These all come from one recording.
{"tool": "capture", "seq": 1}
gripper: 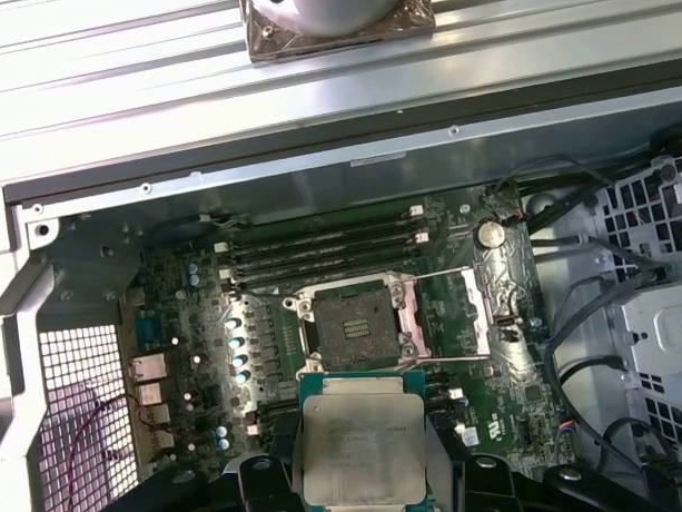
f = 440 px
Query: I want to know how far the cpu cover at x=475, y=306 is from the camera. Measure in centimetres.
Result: roughly 33.4 cm
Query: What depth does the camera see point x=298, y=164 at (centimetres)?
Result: roughly 19.4 cm
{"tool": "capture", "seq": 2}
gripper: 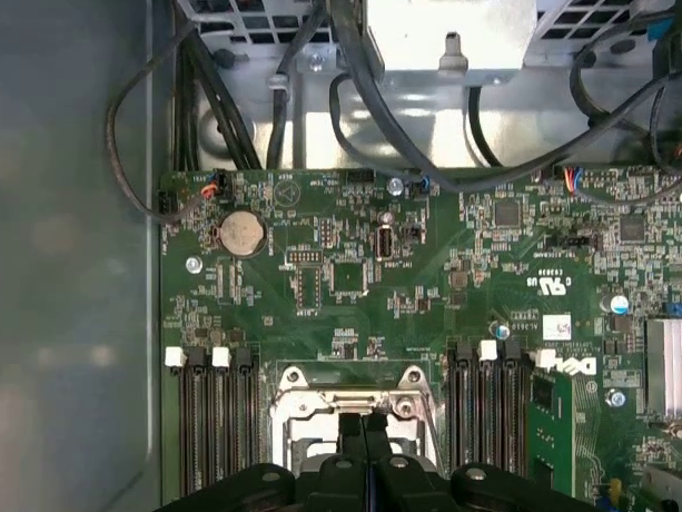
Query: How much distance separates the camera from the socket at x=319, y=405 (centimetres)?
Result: roughly 19.7 cm
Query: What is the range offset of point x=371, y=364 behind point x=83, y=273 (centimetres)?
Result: roughly 5.2 cm
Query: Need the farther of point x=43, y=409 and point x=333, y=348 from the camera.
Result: point x=333, y=348
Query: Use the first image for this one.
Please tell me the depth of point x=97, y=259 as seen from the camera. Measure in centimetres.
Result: roughly 24.9 cm
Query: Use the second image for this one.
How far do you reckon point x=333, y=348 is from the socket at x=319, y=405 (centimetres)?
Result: roughly 2.6 cm
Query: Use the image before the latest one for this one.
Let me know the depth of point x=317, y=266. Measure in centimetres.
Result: roughly 33.8 cm
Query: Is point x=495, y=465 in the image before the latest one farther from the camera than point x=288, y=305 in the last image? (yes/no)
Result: no
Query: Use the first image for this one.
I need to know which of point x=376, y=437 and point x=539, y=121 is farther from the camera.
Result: point x=539, y=121
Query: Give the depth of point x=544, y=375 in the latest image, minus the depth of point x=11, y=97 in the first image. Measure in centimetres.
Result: -18.8 cm
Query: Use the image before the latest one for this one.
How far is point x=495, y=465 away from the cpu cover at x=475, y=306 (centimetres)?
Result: roughly 23.1 cm
